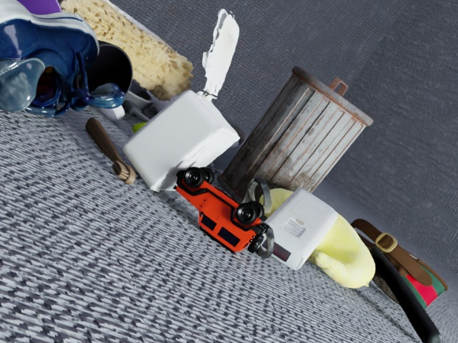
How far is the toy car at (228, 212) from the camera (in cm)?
67.8
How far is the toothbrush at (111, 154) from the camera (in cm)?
72.5
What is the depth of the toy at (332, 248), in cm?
89.8
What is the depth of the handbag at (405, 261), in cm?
96.3
